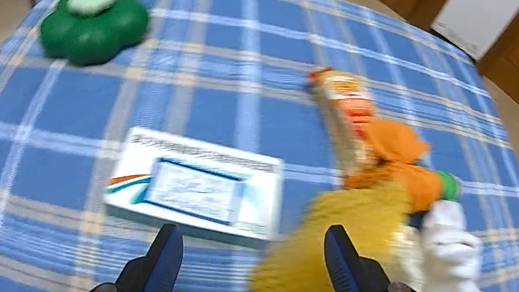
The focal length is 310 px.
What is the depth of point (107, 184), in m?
0.163
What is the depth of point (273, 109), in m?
0.220
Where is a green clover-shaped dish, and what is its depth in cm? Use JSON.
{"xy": [93, 24], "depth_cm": 19.3}
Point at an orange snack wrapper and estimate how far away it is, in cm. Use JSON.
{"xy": [344, 99], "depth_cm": 21.3}
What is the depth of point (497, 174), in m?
0.251
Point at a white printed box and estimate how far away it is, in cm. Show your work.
Pixel: (199, 184)
Endpoints: (115, 169), (280, 207)
Span in the image = sqrt((280 - 115)^2 + (207 - 169)^2) = 169 px
Actual span ≈ 8.9 cm
Depth = focal length * actual span / span in the image = 310 * 8.9 / 169 = 16.3 cm
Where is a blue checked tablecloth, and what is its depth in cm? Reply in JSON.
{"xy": [209, 43], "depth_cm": 24.5}
